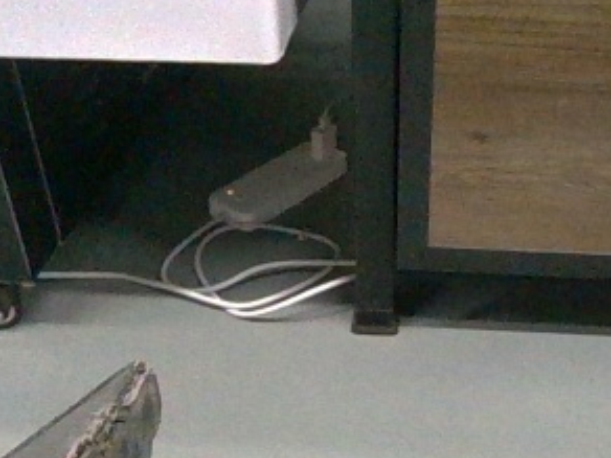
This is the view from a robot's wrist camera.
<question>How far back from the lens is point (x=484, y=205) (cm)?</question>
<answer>78.6 cm</answer>
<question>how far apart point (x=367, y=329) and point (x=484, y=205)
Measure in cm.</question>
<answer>20.7 cm</answer>
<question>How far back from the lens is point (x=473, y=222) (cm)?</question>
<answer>79.9 cm</answer>
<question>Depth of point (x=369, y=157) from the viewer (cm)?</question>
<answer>78.6 cm</answer>
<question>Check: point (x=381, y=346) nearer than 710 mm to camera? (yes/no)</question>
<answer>no</answer>
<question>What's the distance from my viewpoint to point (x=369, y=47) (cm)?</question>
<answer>72.2 cm</answer>
